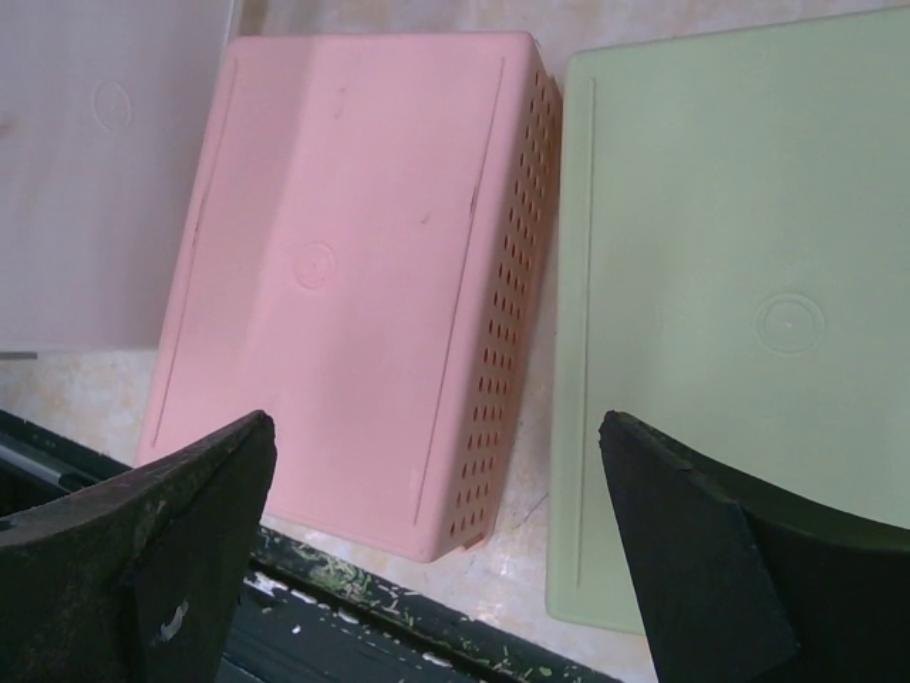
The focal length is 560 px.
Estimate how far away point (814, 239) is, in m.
0.226
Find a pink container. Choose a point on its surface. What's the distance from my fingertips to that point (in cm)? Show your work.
Where the fingertips would meet: pixel (441, 422), depth ≈ 14.9 cm
Pink container: pixel (356, 269), depth ≈ 28.8 cm
Ahead = object depth − fingertip depth = 28.8 − 14.9 = 13.9 cm
Right of the fingertips ≈ -4.7 cm
Down from the fingertips ≈ -6.0 cm
Straight-line distance = √(ahead² + right² + down²) = √(13.9² + (-4.7)² + (-6.0)²) = 15.9 cm
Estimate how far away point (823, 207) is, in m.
0.226
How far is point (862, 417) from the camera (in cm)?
21.4
